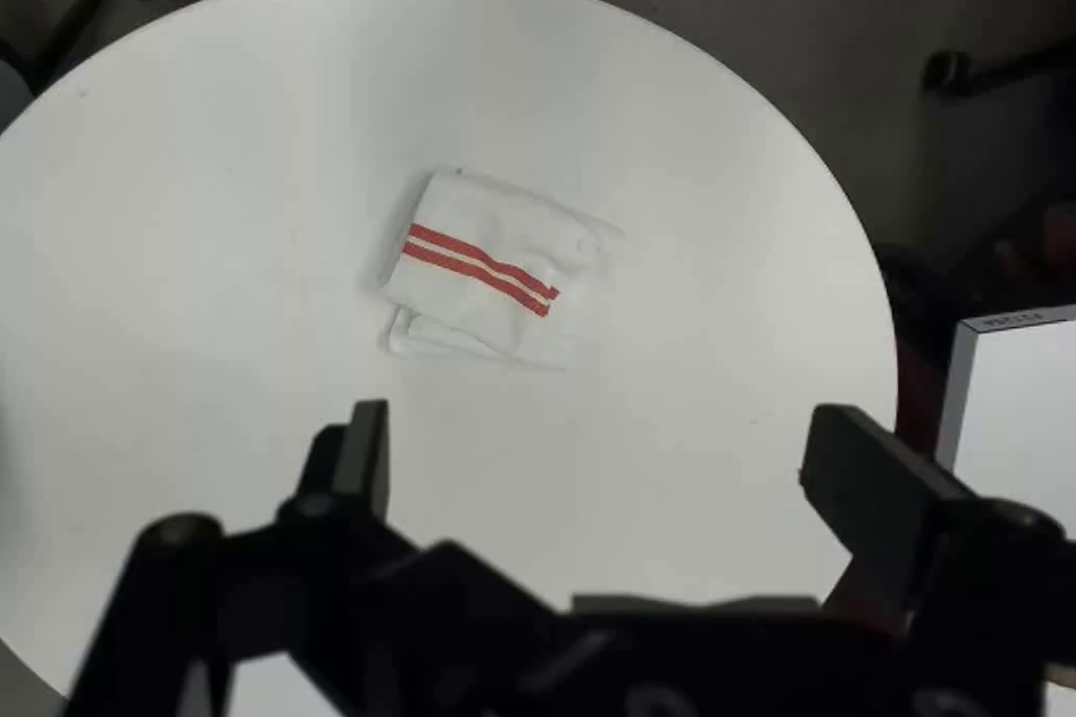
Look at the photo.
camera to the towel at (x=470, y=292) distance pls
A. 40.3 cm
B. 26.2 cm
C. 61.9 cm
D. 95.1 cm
C. 61.9 cm
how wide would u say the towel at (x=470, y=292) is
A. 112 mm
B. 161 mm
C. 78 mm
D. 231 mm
B. 161 mm
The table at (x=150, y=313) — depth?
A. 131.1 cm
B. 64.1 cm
B. 64.1 cm
